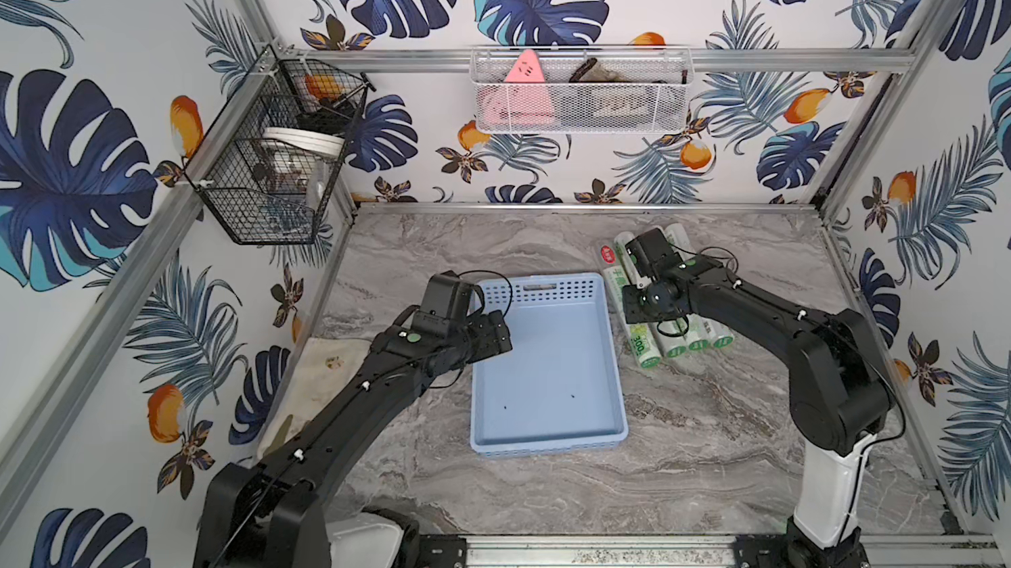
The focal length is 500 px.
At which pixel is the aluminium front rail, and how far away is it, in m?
(504, 566), 0.771 m
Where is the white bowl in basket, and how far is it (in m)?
(327, 145), 0.826 m
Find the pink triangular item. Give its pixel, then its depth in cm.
(530, 101), 88.8 cm
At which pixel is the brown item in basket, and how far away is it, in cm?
(590, 72), 92.2 cm
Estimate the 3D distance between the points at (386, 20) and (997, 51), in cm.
101.7
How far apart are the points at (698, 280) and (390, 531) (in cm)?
50.7
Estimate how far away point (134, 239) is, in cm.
64.6
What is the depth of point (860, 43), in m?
0.966
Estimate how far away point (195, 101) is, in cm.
75.5
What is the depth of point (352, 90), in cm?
95.1
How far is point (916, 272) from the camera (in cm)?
96.7
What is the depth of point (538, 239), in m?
1.180
